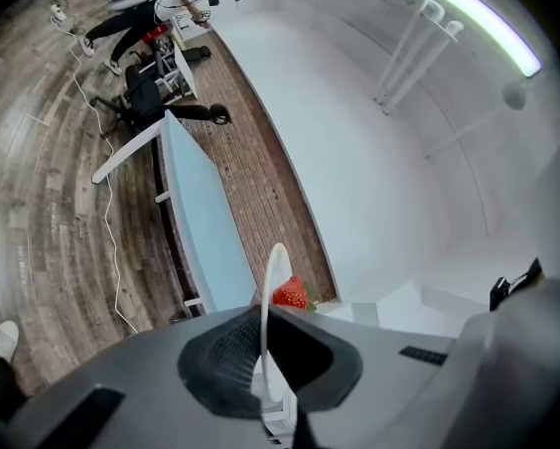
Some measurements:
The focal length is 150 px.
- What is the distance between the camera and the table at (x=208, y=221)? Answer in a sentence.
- The depth is 72.8 centimeters.
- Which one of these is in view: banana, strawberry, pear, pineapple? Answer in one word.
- Strawberry
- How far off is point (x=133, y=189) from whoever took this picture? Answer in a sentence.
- Point (x=133, y=189) sits about 96.8 centimeters away.
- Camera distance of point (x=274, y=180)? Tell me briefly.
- Looks like 136.7 centimeters.
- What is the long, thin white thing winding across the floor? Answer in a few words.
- A white cable
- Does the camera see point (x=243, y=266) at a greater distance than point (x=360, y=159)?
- No.
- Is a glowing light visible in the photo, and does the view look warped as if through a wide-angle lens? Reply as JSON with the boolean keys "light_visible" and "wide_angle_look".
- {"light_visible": true, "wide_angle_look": true}
